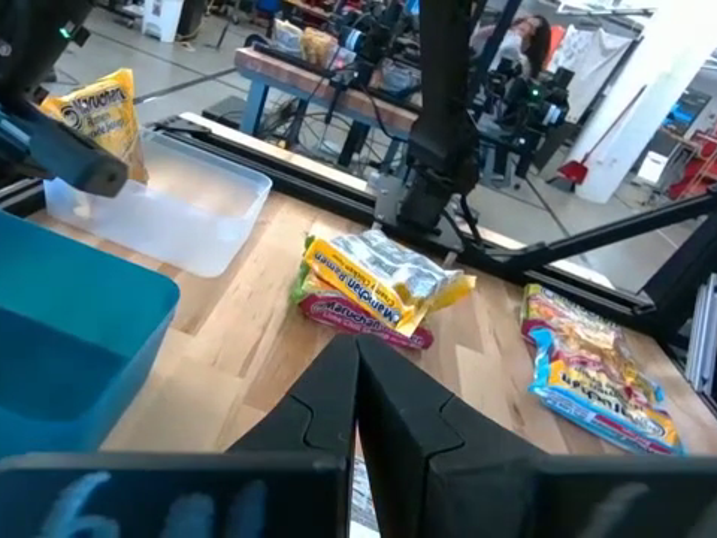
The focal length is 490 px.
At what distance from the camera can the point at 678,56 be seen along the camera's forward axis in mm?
4778

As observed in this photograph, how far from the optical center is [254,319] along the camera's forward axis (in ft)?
1.310

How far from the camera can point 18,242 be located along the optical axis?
0.912 ft

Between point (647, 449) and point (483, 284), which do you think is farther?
point (483, 284)

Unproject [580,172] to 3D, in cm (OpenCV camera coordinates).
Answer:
(231.7, -101.2, 529.6)

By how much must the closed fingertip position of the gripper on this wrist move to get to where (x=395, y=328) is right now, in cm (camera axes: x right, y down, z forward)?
(2.8, 2.7, 27.9)

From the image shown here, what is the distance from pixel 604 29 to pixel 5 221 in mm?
5837

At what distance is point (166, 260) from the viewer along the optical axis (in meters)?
0.414

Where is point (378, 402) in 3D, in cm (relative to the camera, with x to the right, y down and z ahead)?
(0.3, 2.2, 8.1)

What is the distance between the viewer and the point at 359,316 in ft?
1.382

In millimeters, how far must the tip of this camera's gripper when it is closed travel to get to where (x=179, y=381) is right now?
240

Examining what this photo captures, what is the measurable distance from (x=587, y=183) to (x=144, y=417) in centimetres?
576.9

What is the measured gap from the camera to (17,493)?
33mm

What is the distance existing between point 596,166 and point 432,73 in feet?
17.663

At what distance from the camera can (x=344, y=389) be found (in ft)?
0.251

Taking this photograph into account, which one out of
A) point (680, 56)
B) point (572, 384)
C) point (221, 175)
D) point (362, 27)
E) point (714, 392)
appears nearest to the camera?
point (572, 384)

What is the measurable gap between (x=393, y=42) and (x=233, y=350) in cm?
157.2

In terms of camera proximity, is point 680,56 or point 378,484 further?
point 680,56

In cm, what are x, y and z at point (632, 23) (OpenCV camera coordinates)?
(261.2, -235.4, 486.1)

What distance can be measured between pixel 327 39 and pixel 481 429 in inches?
73.41

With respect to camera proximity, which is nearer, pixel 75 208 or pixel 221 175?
pixel 75 208

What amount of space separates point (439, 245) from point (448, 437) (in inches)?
23.54

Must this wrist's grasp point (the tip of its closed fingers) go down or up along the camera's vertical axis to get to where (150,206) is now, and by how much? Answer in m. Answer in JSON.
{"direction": "up", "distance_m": 0.072}

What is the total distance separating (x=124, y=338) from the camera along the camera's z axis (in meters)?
0.293

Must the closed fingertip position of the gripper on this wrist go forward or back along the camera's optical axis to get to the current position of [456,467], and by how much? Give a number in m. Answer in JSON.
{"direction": "back", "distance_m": 0.055}

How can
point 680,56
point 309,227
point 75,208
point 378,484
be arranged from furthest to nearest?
point 680,56 > point 309,227 > point 75,208 > point 378,484

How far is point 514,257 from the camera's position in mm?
675
